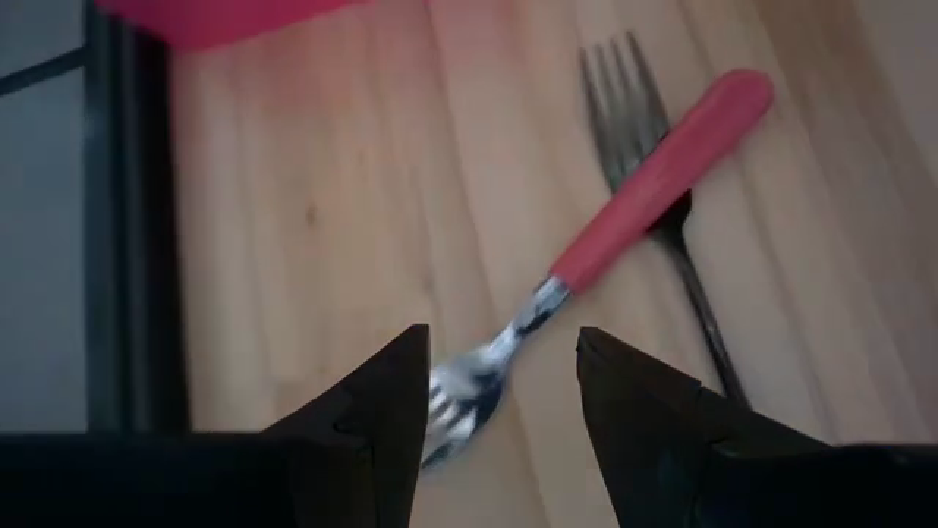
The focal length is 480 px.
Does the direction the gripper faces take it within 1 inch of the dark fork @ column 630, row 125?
no
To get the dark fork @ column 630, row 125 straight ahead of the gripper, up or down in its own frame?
up
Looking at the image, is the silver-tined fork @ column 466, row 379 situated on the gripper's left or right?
left
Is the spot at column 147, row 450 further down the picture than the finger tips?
yes
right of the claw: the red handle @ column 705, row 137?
yes
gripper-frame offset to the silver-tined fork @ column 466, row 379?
left 1.2 centimeters / down 3.8 centimeters / forward 4.6 centimeters
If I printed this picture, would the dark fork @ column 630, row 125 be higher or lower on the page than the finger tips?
higher
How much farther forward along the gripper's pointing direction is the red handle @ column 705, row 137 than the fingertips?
6.5 centimeters
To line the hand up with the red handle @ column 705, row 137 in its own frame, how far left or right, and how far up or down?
right 6.7 centimeters / up 4.3 centimeters
